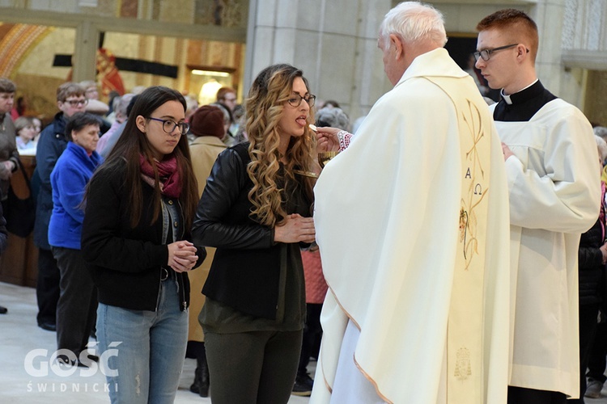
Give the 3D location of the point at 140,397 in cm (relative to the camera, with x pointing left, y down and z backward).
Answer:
(69, 82, -382)

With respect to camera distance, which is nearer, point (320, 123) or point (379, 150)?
point (379, 150)

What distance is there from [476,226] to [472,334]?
386mm

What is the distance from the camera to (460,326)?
127 inches

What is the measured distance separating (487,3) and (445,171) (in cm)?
1009

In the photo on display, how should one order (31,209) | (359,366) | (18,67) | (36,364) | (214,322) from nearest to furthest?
(359,366) → (214,322) → (36,364) → (31,209) → (18,67)

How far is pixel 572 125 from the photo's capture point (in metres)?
3.71

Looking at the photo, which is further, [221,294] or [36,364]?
[36,364]

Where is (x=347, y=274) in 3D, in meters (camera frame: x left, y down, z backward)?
(-0.15, 0.25, -3.17)

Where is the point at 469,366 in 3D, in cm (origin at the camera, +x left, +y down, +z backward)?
(-59, 59, -325)

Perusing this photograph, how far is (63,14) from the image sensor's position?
44.9 feet

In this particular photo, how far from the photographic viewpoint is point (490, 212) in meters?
3.38

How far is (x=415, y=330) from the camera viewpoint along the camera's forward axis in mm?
3113

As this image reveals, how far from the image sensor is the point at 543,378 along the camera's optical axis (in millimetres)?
3691

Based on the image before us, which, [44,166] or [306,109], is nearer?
[306,109]

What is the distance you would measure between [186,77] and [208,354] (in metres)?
10.2

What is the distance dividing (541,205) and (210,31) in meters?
10.5

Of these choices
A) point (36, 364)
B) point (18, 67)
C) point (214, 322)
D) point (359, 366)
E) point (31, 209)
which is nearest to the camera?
point (359, 366)

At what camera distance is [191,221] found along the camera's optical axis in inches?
162

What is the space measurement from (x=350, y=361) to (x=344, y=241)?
1.41ft

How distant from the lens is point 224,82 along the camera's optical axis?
43.8ft

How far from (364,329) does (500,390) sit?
592 mm

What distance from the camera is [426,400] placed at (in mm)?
3062
